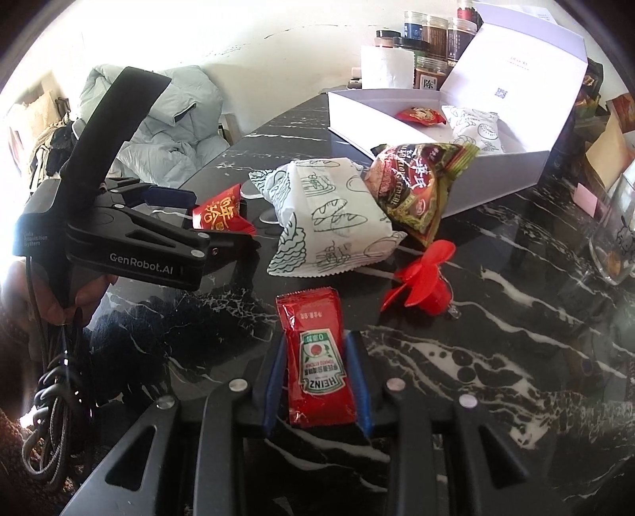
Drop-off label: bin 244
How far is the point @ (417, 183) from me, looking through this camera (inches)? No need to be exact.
6in
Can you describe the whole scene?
Several small food packets and a red plastic item with blades lie on a shiny black table with white veins. An open pale box behind them holds more packets, and there are stacked jars near it. On the left, a hand is by a black handheld device with a cable, and a puffy grey-green item lies in the background.
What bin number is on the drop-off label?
Bin 244
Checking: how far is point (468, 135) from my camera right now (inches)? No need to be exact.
9in
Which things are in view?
Food packets, a red bladed plastic item, an open box, jars, a black handheld device, a cable, a hand and a marbled table.
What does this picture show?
A gripper's jaws are around a red ketchup packet on a dark marbled table, with other packets and an open box nearby.
